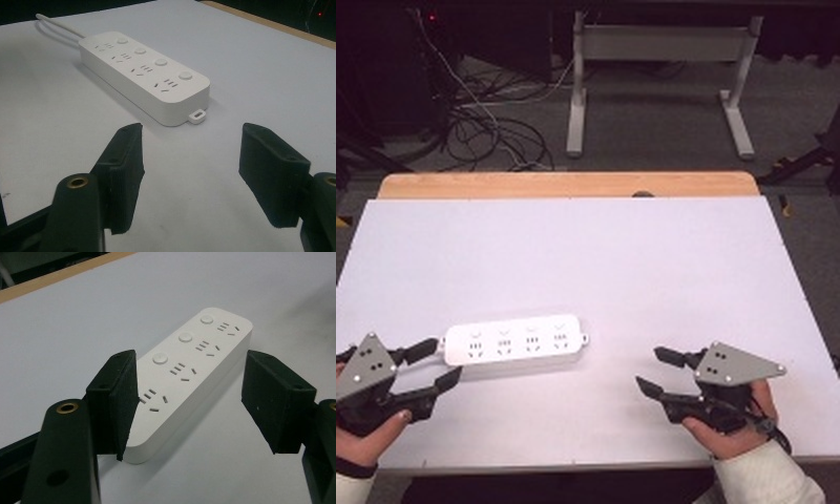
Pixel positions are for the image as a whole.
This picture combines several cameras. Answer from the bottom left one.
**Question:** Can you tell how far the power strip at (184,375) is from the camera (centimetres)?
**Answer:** 21.7 centimetres

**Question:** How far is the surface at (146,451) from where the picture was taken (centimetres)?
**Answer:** 18.4 centimetres

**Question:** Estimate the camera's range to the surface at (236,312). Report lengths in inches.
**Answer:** 13.2 inches

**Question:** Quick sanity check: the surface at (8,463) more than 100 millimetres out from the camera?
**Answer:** No

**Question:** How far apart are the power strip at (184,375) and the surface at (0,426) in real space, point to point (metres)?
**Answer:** 0.185 metres

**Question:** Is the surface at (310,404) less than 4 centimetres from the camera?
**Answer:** No

